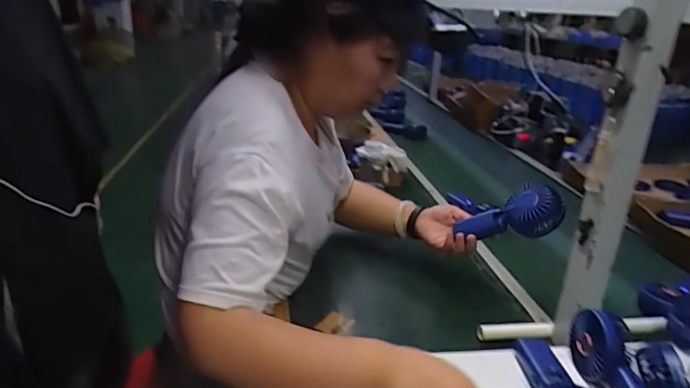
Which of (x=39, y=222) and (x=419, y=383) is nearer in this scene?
(x=419, y=383)

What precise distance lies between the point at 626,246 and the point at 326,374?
0.949 meters

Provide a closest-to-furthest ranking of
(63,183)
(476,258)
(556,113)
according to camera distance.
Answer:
(63,183) < (476,258) < (556,113)

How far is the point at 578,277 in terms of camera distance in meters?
0.678

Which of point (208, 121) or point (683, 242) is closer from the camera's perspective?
point (208, 121)

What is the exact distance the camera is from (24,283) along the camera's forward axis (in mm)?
678

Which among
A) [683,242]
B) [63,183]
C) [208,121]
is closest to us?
[208,121]

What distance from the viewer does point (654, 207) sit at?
1.341 m

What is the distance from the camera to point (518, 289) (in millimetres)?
885

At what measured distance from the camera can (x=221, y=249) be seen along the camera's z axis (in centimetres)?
55.8

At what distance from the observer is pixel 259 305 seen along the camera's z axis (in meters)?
0.589

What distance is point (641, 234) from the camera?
118.3 cm

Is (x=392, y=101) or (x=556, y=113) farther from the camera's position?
(x=392, y=101)

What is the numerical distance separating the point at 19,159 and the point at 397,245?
638 millimetres

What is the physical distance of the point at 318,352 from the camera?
51.0 centimetres

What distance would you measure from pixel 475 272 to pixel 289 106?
445 mm

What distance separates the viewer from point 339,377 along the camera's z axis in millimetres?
501

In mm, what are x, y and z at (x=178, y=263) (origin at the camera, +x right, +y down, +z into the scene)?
(-253, 105, 739)

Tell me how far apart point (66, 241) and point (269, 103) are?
39.6 centimetres

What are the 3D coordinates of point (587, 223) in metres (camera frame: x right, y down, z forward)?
(0.324, 0.039, 0.651)

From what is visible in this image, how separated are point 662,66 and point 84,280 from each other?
2.940ft

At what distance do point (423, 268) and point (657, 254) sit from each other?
23.69 inches

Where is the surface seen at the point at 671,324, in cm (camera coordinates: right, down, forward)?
(49.3, 19.8, 73.5)
